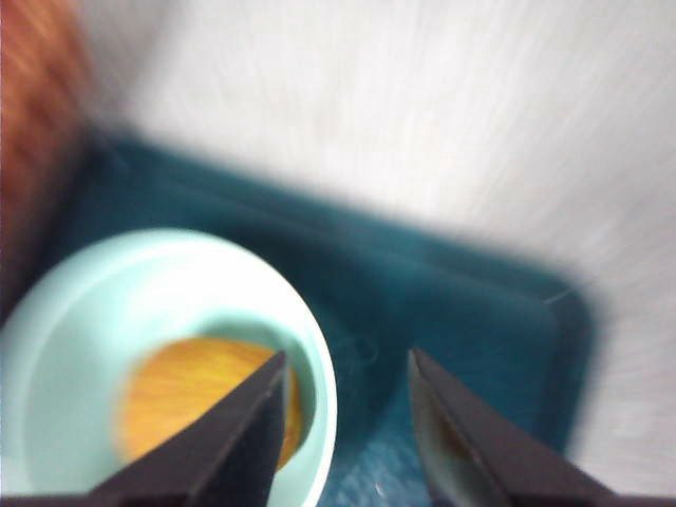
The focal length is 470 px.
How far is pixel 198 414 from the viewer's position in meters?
0.17

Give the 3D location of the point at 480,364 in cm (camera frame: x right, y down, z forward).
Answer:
(5.7, 4.8, 20.4)

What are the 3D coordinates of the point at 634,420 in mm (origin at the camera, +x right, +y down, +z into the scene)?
(119, 70, 197)

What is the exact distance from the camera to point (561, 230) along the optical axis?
216 millimetres

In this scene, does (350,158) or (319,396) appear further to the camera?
(350,158)

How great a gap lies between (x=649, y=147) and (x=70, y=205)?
11.02 inches

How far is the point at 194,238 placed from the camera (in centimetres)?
16.9

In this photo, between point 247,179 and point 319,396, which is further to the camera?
point 247,179

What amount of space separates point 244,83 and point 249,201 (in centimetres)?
6.5

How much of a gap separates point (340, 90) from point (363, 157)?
3.9 centimetres

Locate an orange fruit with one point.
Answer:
(202,406)

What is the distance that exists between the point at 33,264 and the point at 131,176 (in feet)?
0.21

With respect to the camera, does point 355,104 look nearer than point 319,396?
No

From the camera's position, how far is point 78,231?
0.24 meters

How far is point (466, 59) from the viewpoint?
0.781 ft

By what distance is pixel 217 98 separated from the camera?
0.811ft

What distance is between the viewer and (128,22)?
260mm

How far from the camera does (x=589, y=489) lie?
0.219 ft
